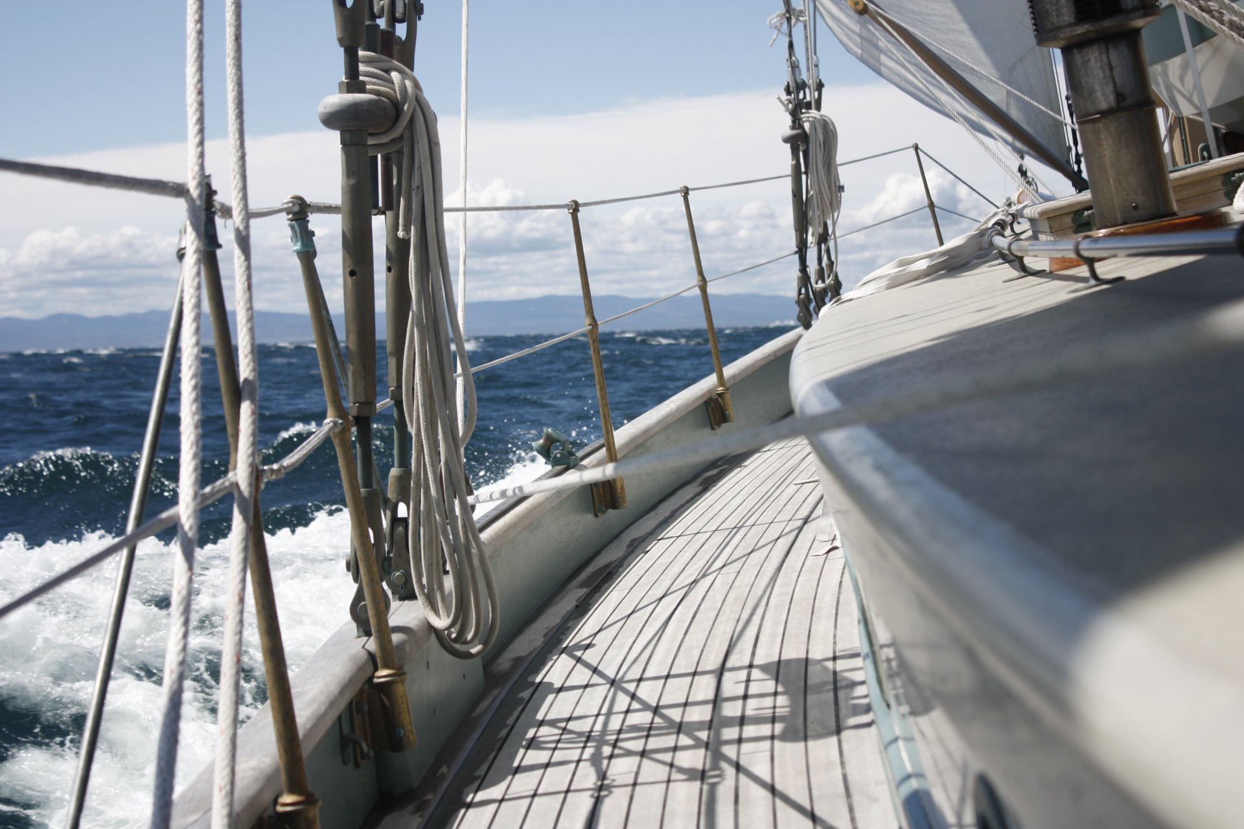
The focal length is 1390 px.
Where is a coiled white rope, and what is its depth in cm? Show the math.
Location: (435, 396)
Opposite edges: (404, 67), (464, 654)
Apparent size = √((464 - 404)² + (654 - 67)²) = 590 px
True size ≈ 78.0 cm
Distance = focal length × true size / apparent size = 1390 × 78.0 / 590 = 183.8 cm
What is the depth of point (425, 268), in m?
1.836
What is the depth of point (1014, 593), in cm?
86.7
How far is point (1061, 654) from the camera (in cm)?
83.5
